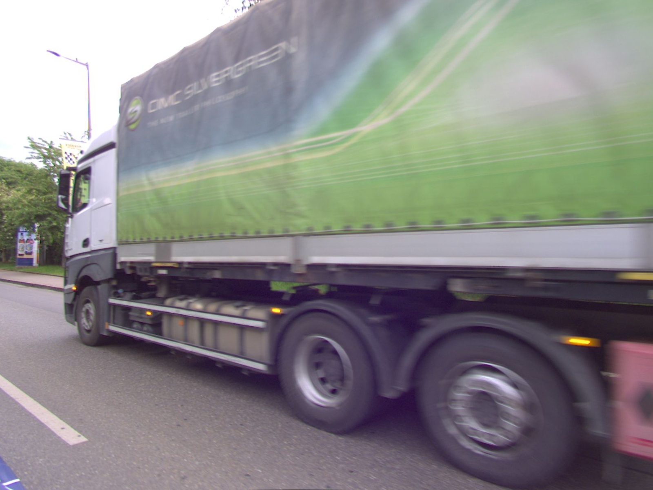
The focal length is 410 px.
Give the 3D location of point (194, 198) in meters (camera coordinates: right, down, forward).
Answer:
(-1.49, -0.51, 4.52)

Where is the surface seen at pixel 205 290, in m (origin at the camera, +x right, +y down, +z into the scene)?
(-1.43, 0.53, 4.73)

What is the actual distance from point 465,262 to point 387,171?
87 centimetres

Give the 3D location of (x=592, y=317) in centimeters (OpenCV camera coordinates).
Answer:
(230, 61, 369)

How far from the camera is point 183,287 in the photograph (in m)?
6.20

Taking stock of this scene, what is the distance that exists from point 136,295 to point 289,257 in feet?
9.71

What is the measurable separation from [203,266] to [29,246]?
3216cm

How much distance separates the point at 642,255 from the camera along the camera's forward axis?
7.29 ft

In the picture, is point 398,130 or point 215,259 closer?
point 398,130

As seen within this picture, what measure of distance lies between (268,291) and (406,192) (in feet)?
7.57

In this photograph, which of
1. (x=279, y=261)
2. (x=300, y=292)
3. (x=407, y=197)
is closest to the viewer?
(x=407, y=197)

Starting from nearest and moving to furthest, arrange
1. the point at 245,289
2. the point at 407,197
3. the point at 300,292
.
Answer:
the point at 407,197
the point at 245,289
the point at 300,292

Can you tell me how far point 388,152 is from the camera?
10.2 feet

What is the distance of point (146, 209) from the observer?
5.33 metres

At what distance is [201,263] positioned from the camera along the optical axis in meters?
4.53

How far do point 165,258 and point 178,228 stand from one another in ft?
1.49

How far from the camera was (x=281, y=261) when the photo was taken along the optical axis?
3791 mm

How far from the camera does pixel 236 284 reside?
5289 millimetres

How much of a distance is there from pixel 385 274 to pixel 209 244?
2.17 meters

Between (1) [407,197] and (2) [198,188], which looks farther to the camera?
(2) [198,188]

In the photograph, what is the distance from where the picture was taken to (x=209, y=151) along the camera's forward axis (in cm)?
443

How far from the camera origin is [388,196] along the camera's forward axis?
10.2 feet

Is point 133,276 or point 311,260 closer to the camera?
point 311,260
